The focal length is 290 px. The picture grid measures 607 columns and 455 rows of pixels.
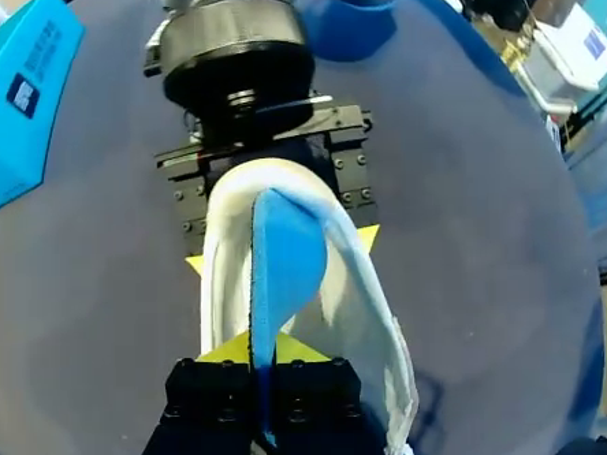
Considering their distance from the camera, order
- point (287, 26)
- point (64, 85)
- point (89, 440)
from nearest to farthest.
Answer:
point (287, 26), point (89, 440), point (64, 85)

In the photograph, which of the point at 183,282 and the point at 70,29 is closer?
the point at 183,282

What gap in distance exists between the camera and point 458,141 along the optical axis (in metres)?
0.252

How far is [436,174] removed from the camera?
9.53 inches

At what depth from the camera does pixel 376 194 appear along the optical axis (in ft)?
0.776

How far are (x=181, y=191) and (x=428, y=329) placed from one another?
0.685 feet

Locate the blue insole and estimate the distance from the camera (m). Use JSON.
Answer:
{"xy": [287, 257], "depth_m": 0.110}

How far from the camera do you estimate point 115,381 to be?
0.189 m

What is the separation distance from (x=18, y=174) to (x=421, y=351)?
0.454 metres

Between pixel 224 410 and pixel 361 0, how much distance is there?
336 millimetres

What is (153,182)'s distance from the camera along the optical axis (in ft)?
0.793

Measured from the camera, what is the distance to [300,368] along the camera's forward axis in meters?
0.085

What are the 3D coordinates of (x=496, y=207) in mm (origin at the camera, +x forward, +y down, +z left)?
(233, -18, -188)

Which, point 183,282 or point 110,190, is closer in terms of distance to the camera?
point 183,282

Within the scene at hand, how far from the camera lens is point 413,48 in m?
0.288

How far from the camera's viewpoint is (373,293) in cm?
13.0

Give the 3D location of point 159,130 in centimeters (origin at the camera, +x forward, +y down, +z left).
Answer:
(25.8, -10.1, 14.6)

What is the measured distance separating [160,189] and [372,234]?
0.621ft
